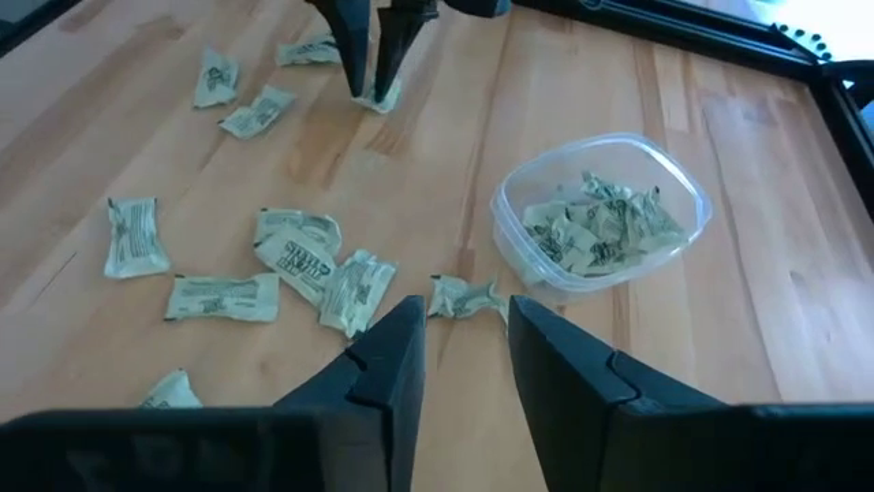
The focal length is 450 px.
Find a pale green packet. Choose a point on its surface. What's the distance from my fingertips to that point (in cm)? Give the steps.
Where the fingertips would meet: at (476, 320), depth ≈ 10.9 cm
Pale green packet: at (208, 295), depth ≈ 24.9 cm
Ahead = object depth - fingertip depth = 24.9 - 10.9 = 14.0 cm
Right of the fingertips ≈ -13.7 cm
Down from the fingertips ≈ 1.0 cm
Distance = √(ahead² + right² + down²) = √(14.0² + (-13.7)² + 1.0²) = 19.6 cm
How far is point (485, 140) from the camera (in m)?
0.367
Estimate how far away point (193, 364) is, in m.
0.234
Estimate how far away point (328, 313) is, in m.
0.256
